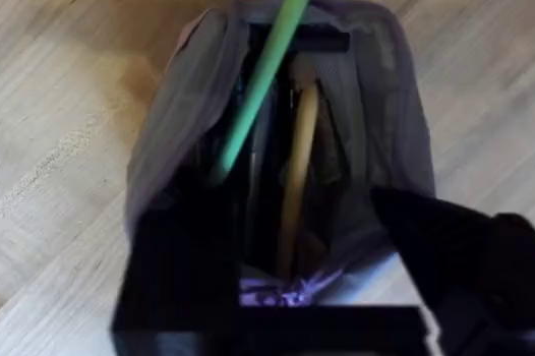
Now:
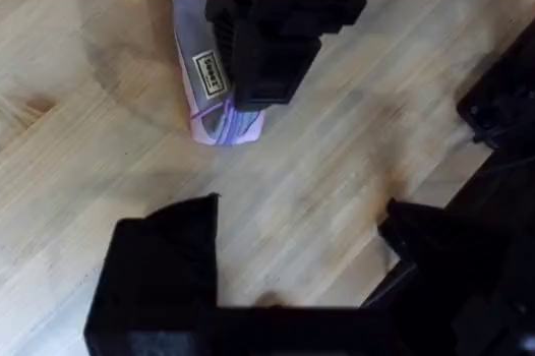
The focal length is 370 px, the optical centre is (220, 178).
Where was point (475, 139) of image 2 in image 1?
out of view
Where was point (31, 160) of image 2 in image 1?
out of view
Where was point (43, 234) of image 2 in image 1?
out of view
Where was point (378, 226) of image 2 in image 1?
out of view
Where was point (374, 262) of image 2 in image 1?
out of view
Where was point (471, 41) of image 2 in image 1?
out of view
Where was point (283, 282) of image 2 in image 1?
out of view
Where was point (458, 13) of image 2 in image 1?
out of view
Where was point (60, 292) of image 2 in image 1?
out of view
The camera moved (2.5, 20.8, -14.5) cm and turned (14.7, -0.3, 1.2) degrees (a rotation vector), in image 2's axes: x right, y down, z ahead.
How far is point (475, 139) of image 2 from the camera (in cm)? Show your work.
In image 1: out of view, so can't triangulate
Estimated depth ~ 42.1 cm
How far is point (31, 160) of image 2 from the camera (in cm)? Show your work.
In image 1: out of view, so can't triangulate
Estimated depth ~ 34.6 cm
